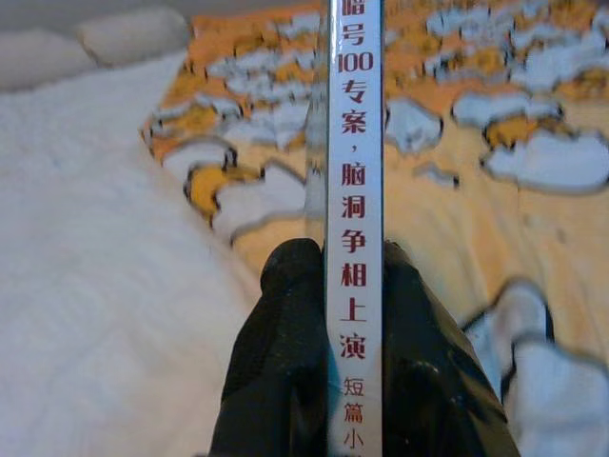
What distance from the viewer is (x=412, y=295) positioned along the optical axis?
69 millimetres

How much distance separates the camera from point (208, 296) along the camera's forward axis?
351 mm

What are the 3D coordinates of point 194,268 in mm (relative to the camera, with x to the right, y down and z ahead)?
(-111, 33, 382)

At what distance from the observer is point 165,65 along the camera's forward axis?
0.942 m

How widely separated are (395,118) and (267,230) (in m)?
0.291

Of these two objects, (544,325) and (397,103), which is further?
(397,103)

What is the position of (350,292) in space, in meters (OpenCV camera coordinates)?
(0.007, 0.010, 0.066)

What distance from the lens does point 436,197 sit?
35.6 cm

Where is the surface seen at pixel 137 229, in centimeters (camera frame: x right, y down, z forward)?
(-19.6, -0.6, 44.6)

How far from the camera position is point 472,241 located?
12.37 inches

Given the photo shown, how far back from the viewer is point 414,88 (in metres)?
0.610

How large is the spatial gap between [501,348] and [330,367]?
203mm

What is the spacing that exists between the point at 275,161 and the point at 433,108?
24.7 cm

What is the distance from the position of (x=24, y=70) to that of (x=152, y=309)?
94.9cm

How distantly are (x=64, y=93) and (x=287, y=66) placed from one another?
52.8 cm

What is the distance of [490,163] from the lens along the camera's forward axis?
1.394ft

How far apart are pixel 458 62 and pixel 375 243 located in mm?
718

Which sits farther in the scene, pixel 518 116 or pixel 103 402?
pixel 518 116

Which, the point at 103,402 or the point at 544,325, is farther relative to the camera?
the point at 103,402

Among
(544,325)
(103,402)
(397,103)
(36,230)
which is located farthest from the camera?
(397,103)

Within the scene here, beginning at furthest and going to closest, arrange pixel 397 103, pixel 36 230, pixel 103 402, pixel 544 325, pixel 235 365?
pixel 397 103 > pixel 36 230 > pixel 103 402 > pixel 544 325 > pixel 235 365

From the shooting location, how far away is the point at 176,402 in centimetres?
28.2

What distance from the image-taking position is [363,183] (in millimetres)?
69
